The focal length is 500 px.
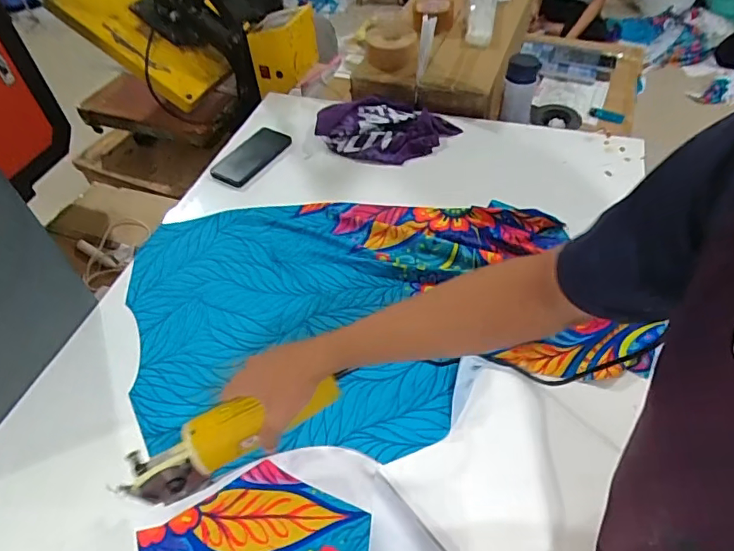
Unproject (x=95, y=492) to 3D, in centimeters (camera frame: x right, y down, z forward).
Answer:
(-31.8, 25.4, 58.8)

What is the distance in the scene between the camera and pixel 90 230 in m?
1.064

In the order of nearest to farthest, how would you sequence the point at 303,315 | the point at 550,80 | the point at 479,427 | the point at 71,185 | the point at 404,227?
the point at 479,427 → the point at 303,315 → the point at 404,227 → the point at 550,80 → the point at 71,185

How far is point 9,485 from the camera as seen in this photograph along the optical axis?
59.4cm

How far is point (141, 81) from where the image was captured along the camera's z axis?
124.0 cm

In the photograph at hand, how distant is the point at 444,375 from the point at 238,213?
1.562ft

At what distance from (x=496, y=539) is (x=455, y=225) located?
0.461 m

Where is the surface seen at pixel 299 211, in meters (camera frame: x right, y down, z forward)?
(-0.120, -0.114, 0.894)

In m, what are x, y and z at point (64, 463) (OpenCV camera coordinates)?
(-0.371, 0.231, 0.614)

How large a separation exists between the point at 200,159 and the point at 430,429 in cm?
102.8

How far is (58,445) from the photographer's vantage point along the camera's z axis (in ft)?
2.076

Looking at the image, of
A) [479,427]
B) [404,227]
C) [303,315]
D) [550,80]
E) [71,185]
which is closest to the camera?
[479,427]

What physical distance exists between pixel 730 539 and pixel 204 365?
604 mm

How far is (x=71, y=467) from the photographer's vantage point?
0.610 m

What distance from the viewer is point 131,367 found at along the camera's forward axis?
70.8 cm

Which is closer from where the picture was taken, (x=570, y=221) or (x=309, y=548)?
(x=309, y=548)

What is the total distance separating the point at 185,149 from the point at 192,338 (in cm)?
77.1

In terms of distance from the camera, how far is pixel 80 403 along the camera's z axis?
2.222ft

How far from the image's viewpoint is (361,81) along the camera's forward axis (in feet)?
3.713

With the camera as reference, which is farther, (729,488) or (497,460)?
(497,460)

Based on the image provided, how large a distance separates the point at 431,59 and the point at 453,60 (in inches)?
2.14

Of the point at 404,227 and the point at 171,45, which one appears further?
the point at 171,45

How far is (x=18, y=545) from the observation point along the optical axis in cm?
55.5
